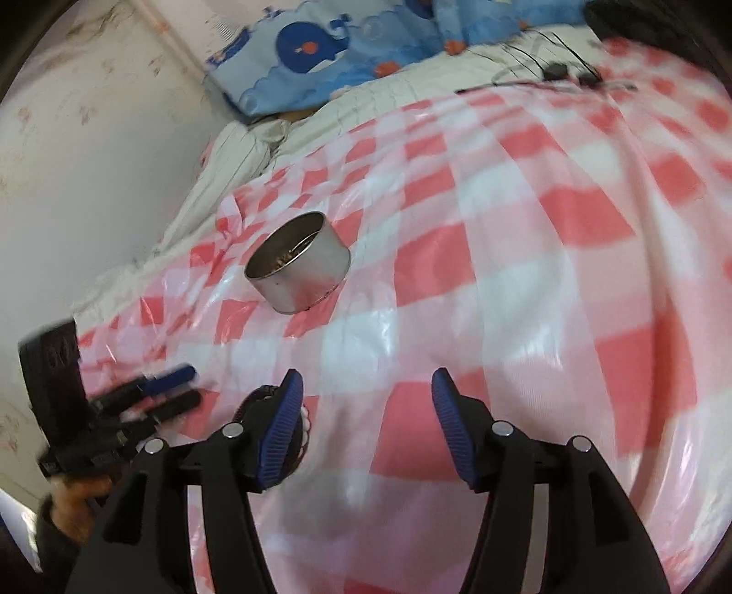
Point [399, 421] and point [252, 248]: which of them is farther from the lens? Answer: Point [252, 248].
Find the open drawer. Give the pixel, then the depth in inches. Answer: I can't find the open drawer in this picture.
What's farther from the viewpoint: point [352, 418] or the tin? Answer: The tin.
